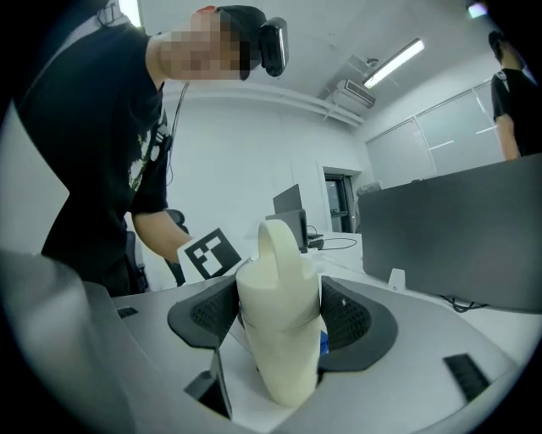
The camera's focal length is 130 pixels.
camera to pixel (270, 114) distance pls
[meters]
1.821m

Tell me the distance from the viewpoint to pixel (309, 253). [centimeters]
60.2cm

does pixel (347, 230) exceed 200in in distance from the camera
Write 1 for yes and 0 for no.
0

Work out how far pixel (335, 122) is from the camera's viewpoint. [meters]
2.313m

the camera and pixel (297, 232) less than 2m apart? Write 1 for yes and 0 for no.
1

